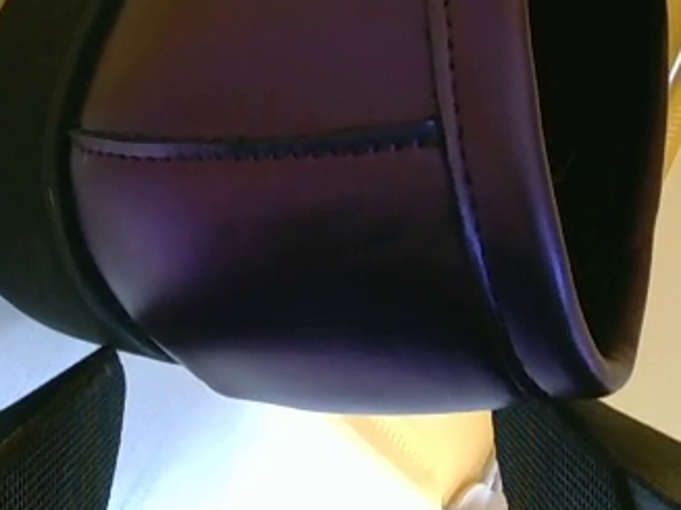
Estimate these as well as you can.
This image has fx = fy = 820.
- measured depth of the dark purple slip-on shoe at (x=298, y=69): 3.8 inches
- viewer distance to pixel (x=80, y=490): 4.7 inches
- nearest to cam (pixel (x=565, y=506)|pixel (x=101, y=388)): pixel (x=565, y=506)
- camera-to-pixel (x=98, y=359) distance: 5.4 inches
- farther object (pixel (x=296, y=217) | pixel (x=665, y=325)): pixel (x=665, y=325)
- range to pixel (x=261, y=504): 8.8 inches
